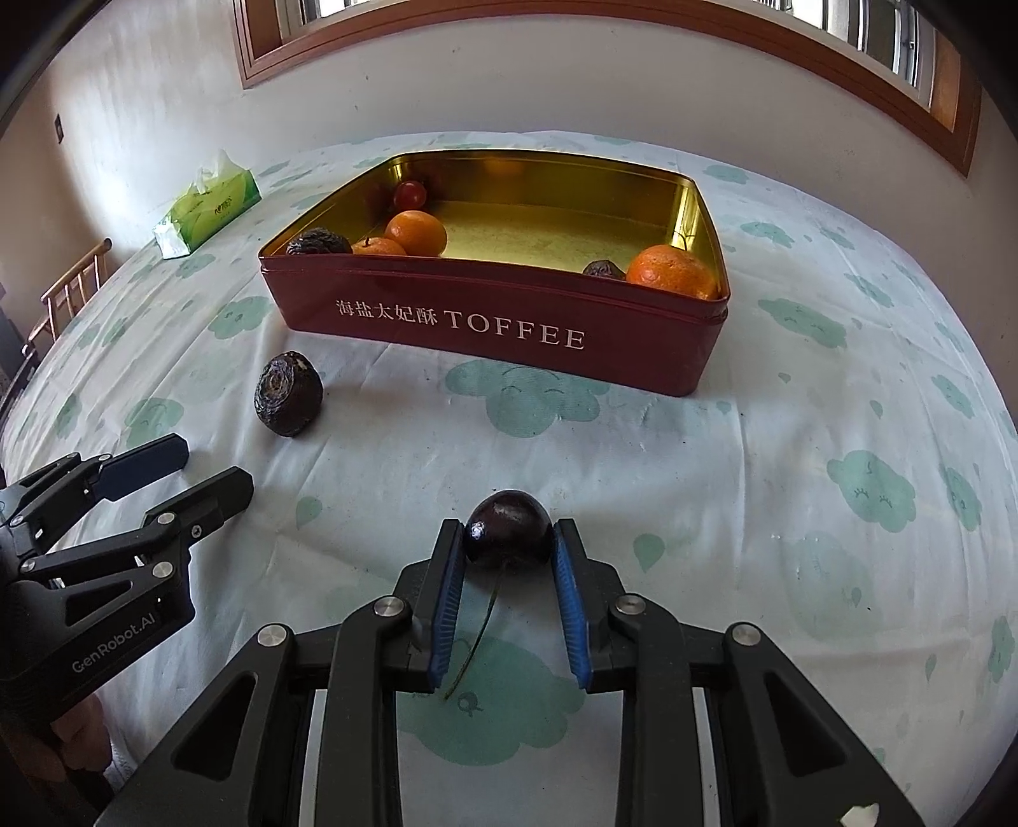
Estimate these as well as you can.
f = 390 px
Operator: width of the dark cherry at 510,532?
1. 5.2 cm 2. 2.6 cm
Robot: 2.
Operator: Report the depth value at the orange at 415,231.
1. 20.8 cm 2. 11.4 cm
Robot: 1.
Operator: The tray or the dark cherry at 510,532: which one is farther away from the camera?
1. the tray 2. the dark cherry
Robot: 1.
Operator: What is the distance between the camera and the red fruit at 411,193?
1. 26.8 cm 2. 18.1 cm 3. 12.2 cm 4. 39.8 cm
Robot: 1.
